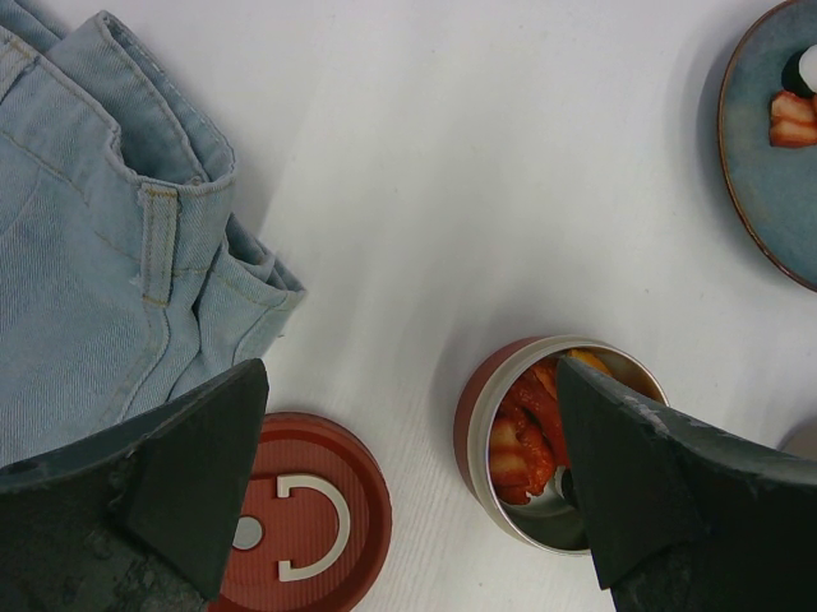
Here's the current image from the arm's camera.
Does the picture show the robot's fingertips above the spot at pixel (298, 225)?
No.

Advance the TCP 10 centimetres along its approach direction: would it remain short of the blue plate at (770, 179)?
Yes.

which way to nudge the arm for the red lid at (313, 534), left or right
Left.

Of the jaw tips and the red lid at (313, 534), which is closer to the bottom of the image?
The red lid at (313, 534).

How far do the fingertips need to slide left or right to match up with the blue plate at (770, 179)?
252 millimetres to the right.

